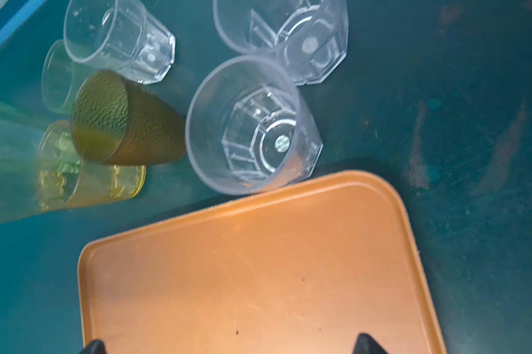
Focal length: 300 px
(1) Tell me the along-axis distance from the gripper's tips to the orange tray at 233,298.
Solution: Looks like 144 mm.
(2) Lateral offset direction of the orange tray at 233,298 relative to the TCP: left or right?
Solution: Looks like right.
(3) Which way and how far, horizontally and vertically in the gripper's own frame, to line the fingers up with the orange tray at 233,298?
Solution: Shift 12 mm to the right and 130 mm down.
